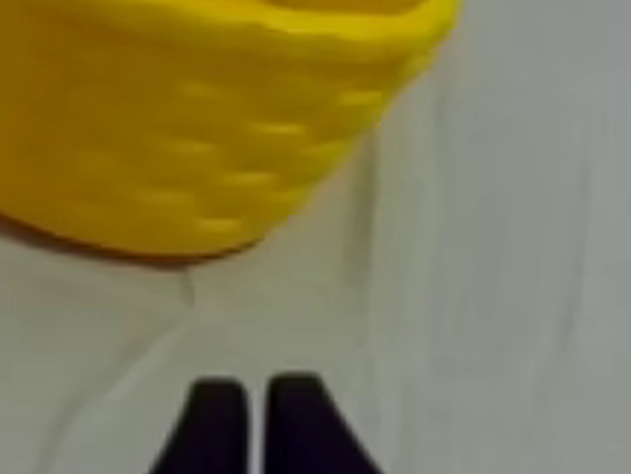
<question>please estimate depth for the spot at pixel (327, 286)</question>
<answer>Approximately 0.395m.</answer>
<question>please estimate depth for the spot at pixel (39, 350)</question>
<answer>Approximately 0.335m.</answer>
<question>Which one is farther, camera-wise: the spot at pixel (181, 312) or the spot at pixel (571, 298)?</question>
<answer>The spot at pixel (571, 298).</answer>
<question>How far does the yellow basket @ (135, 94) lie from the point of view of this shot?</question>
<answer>Approximately 0.305m.</answer>
